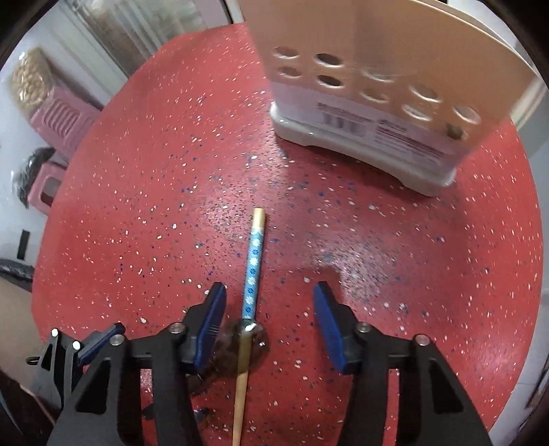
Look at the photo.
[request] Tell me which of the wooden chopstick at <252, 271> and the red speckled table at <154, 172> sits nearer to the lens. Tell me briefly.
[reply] The wooden chopstick is the nearer one.
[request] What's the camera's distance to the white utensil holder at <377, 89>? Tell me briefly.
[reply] Roughly 7.2 centimetres.
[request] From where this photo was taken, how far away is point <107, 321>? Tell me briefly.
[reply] Depth: 15.1 centimetres.
